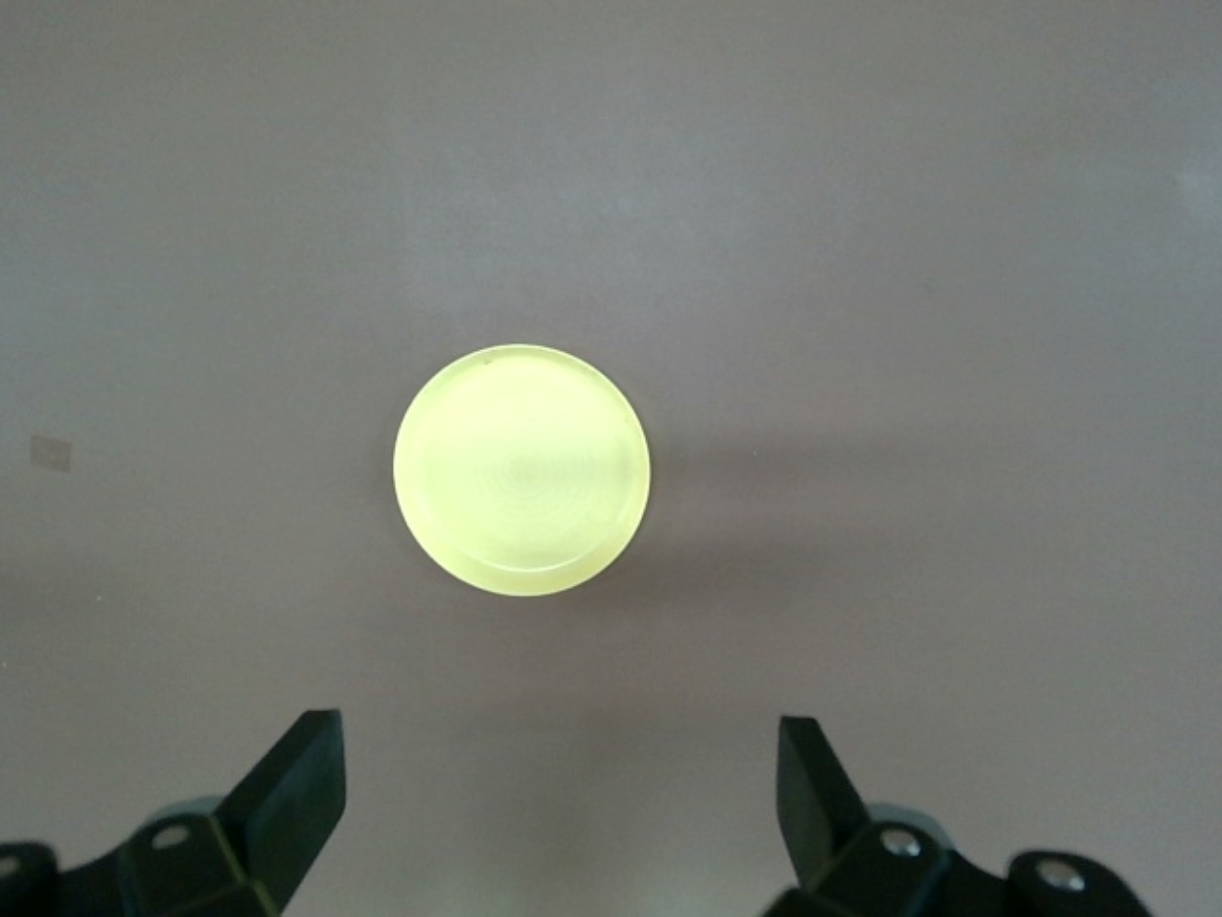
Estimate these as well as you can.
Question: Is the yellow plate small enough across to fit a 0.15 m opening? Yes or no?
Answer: no

